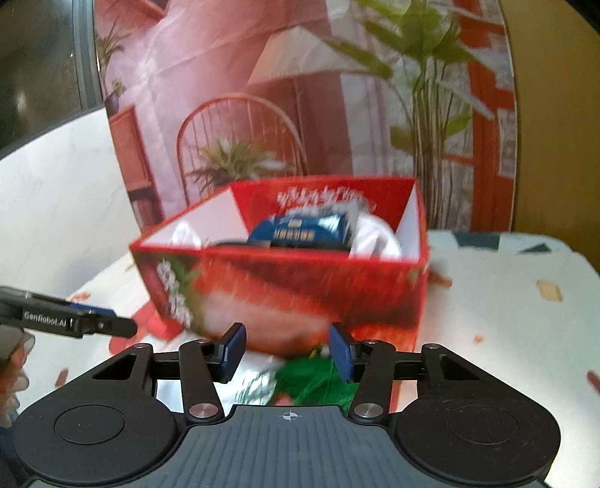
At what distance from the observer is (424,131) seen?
0.506 metres

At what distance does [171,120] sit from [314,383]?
2.806 ft

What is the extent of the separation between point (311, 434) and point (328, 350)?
0.188m

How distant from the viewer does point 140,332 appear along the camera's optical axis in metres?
0.361

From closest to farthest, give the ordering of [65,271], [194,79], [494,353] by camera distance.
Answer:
[494,353] → [194,79] → [65,271]

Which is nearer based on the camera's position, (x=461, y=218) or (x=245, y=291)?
(x=245, y=291)

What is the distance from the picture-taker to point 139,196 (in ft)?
3.220

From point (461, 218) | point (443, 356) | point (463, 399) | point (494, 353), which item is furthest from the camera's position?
point (461, 218)

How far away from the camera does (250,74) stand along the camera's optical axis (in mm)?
581

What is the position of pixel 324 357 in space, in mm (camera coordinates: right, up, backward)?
(29, -77, -225)

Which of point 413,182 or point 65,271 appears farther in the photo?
point 65,271

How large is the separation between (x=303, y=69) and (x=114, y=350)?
2.177 ft

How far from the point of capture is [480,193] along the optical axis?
51.1cm

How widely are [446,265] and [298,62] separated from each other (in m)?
0.532

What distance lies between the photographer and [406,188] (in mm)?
357

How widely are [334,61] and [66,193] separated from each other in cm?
124.4

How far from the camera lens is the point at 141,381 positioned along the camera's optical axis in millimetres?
64

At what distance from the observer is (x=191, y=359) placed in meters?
0.083

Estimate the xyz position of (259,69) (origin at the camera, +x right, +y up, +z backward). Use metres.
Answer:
(-0.073, 0.475, -0.566)

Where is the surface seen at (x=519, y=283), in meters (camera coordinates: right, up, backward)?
(0.334, -0.027, -0.307)

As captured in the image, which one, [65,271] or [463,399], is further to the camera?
[65,271]

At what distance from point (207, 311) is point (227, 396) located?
9.1 cm

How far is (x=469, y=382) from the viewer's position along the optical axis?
6.2 centimetres
